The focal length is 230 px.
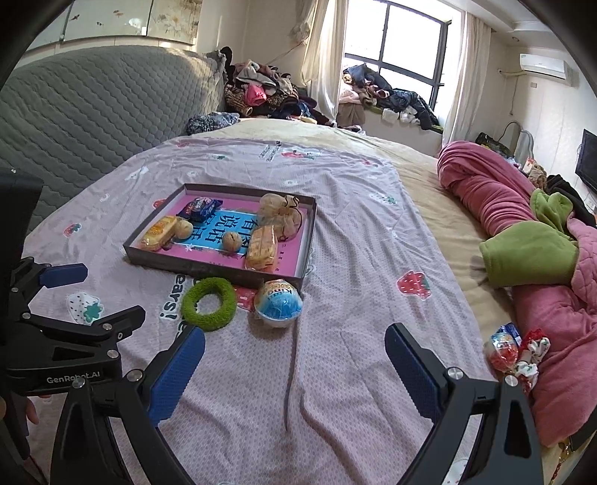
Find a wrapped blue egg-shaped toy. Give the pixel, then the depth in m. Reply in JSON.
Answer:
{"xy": [278, 303], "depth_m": 0.234}

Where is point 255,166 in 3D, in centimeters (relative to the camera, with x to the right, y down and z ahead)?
(-11.7, -26.6, 60.1)

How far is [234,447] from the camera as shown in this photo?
0.490ft

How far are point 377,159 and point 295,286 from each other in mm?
756

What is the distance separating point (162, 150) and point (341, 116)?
7.126ft

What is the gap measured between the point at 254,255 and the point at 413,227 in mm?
370

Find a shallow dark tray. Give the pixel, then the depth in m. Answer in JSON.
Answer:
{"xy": [209, 267], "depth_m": 0.296}

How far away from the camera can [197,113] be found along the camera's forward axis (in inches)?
43.49

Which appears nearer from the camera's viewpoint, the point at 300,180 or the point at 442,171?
the point at 300,180

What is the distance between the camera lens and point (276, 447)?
0.16m

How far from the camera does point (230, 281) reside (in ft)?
1.01

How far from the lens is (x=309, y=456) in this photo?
0.15 m

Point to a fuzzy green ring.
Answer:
[209, 304]

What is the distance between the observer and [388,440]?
16.1cm

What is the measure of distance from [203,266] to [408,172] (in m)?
0.88

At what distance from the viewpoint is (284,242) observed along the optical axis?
384 mm

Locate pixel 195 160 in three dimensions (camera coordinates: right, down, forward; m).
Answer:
(-0.322, -0.321, 0.629)

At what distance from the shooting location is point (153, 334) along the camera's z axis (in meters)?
0.23

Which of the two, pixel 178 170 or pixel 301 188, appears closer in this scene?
pixel 301 188

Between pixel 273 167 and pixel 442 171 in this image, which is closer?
pixel 273 167

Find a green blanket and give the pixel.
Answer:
(530, 257)

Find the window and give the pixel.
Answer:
(404, 46)
